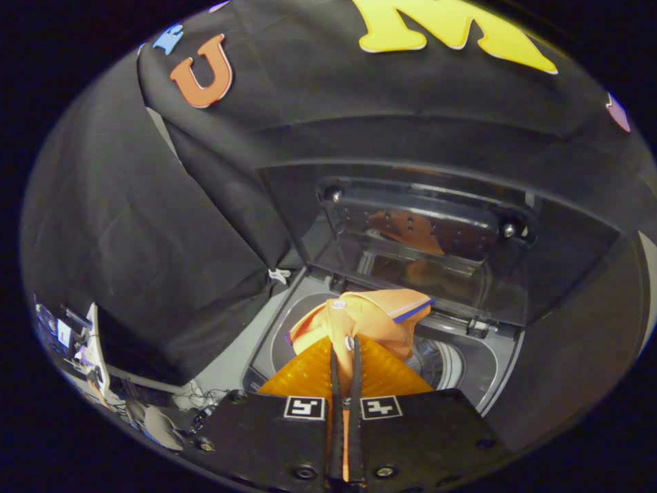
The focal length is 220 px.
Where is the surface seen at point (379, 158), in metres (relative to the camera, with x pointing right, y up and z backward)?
(0.115, 0.236, -0.467)

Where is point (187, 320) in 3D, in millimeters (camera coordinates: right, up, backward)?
(-761, -443, -929)

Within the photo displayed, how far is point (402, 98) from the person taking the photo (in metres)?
0.306

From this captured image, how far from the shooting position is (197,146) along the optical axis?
61.1 cm

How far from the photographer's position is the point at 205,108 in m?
0.468

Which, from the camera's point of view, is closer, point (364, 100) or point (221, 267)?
point (364, 100)

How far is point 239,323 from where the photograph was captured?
1.101 m

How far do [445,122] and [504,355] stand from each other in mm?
469

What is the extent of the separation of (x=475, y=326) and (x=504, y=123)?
16.33 inches

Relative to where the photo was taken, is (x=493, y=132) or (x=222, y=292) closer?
(x=493, y=132)

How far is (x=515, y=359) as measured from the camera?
176 mm

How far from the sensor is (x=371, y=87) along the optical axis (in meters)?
0.308

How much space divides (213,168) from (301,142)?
39.8cm

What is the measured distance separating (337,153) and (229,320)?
3.570 feet

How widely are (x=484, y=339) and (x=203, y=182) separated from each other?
0.938 meters

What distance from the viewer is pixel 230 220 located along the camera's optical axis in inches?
33.16

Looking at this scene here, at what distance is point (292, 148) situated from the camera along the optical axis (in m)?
0.535

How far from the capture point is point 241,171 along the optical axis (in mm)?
689

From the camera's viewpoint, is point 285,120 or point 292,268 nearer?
point 285,120

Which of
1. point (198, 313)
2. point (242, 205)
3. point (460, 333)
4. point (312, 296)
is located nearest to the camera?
point (460, 333)

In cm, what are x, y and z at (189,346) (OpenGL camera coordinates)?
(-82.9, -65.7, -95.8)

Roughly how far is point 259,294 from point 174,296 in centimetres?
45.0

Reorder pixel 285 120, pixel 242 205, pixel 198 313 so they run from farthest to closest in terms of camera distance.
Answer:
pixel 198 313
pixel 242 205
pixel 285 120
